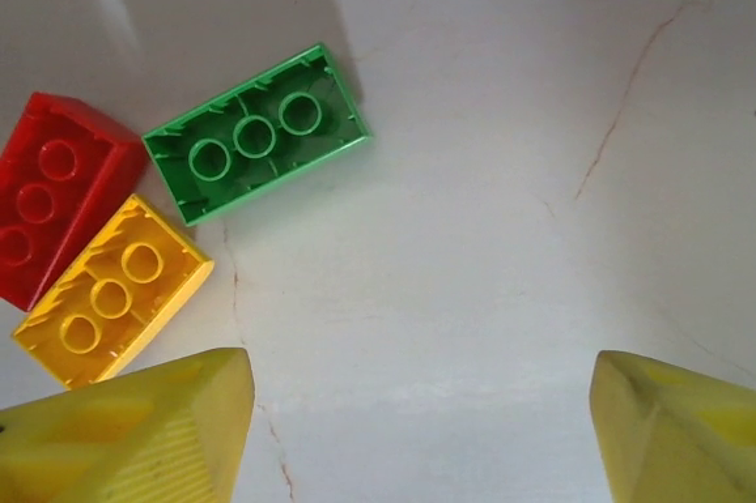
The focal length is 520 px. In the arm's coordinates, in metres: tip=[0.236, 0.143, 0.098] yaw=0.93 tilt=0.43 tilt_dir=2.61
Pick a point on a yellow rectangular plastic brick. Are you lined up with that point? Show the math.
Yellow rectangular plastic brick: pixel (135, 276)
Spot straight below the gripper: (434, 279)
Error right in the picture ≈ -0.094 m
Error up in the picture ≈ 0.004 m
Picture right, in the arm's axes = (cos(yaw), sin(yaw)) = (cos(0.93), sin(0.93)) = (0.598, 0.802)
Picture up, in the arm's axes = (-sin(yaw), cos(yaw)) = (-0.802, 0.598)
Move = error right × picture right + error up × picture up = -0.094 × (0.598, 0.802) + 0.004 × (-0.802, 0.598) = (-0.059, -0.073) m
New position = tip + move = (0.236, 0.143) + (-0.059, -0.073) = (0.177, 0.070) m
Length of the move = √((-0.059)² + (-0.073)²) = 0.094 m
Lined up (within 0.02 m)? 0.094 ≥ 0.02, so no
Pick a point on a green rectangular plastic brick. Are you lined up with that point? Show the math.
Green rectangular plastic brick: pixel (289, 119)
Spot straight below the gripper: (434, 279)
Error right in the picture ≈ -0.044 m
Error up in the picture ≈ 0.053 m
Picture right, in the arm's axes = (cos(yaw), sin(yaw)) = (cos(0.93), sin(0.93)) = (0.598, 0.802)
Picture up, in the arm's axes = (-sin(yaw), cos(yaw)) = (-0.802, 0.598)
Move = error right × picture right + error up × picture up = -0.044 × (0.598, 0.802) + 0.053 × (-0.802, 0.598) = (-0.069, -0.004) m
New position = tip + move = (0.236, 0.143) + (-0.069, -0.004) = (0.167, 0.139) m
Length of the move = √((-0.069)² + (-0.004)²) = 0.069 m
Lined up (within 0.02 m)? 0.069 ≥ 0.02, so no
